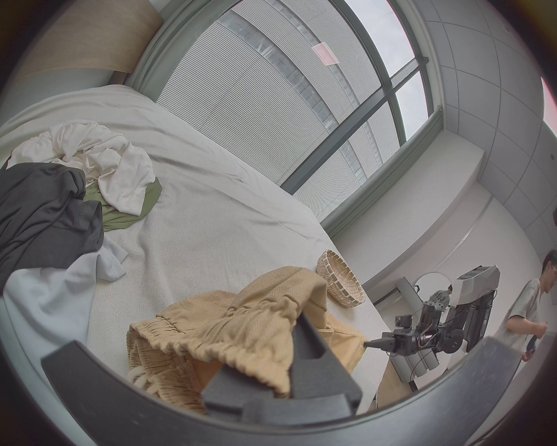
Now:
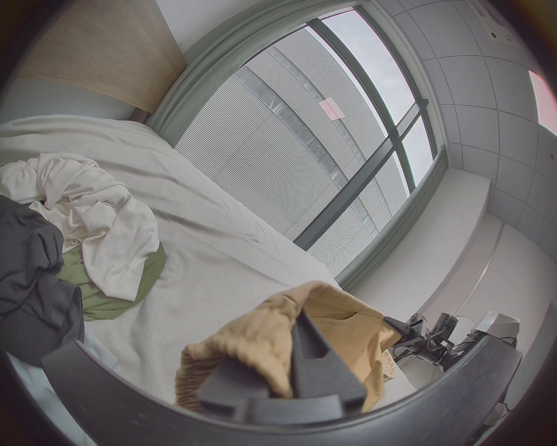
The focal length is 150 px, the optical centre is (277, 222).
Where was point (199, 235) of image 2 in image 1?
[188, 172]
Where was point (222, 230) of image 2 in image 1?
[208, 169]
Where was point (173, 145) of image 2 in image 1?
[155, 99]
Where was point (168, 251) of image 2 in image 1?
[163, 183]
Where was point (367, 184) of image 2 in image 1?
[355, 132]
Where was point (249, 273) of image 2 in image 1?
[232, 202]
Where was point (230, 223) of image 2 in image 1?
[215, 164]
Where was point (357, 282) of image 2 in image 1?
[341, 229]
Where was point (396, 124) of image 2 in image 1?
[391, 76]
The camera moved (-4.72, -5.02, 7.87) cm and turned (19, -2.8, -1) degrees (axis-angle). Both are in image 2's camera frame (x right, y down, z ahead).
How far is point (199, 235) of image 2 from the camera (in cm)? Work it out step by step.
In image 1: (188, 172)
Lens distortion: too large to triangulate
Estimated depth ≈ 37.1 cm
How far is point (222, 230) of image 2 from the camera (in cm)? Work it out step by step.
In image 1: (208, 169)
Lens distortion: too large to triangulate
Estimated depth ≈ 48.8 cm
